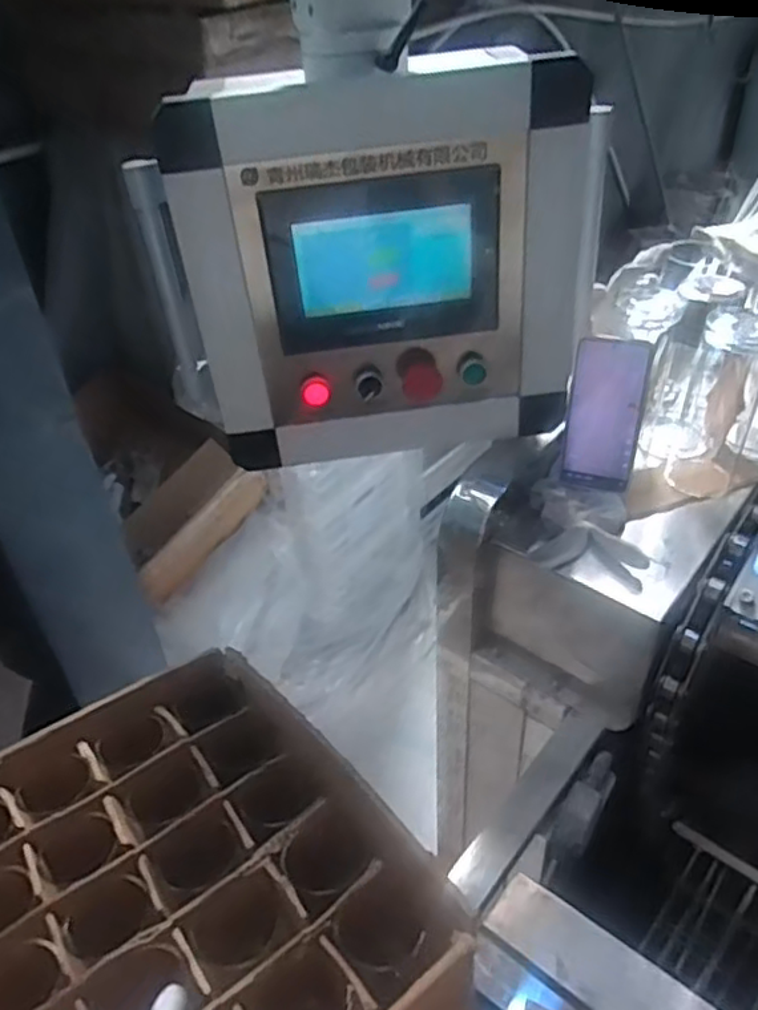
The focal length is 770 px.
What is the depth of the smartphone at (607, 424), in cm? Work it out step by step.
Edges: (616, 338), (591, 489)
True size across the line of sight: about 16.3 cm
Size in pixels = sqrt((616 - 591)^2 + (489 - 338)^2) = 153 px
Distance from the camera = focal length * true size / size in pixels = 770 * 16.3 / 153 = 82.0 cm
